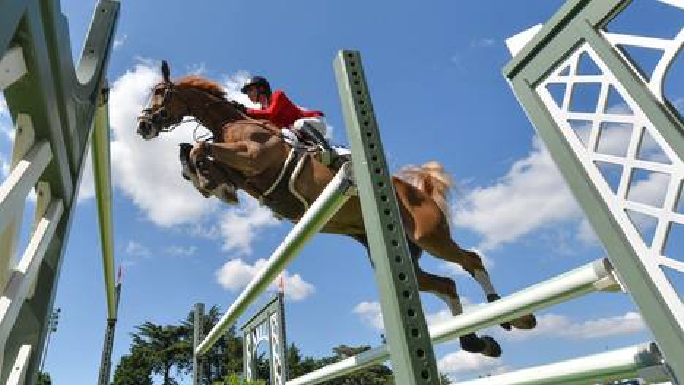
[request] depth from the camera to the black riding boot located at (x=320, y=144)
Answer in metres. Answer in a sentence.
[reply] The z-distance from the camera to the black riding boot located at (x=320, y=144) is 3.875 metres.
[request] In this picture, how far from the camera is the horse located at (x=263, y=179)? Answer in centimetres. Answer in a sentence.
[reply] Relative to the camera, the horse located at (x=263, y=179) sits at a depth of 381.0 centimetres.
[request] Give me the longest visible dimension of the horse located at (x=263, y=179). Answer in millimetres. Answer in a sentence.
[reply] End to end, the horse located at (x=263, y=179) spans about 2817 millimetres.
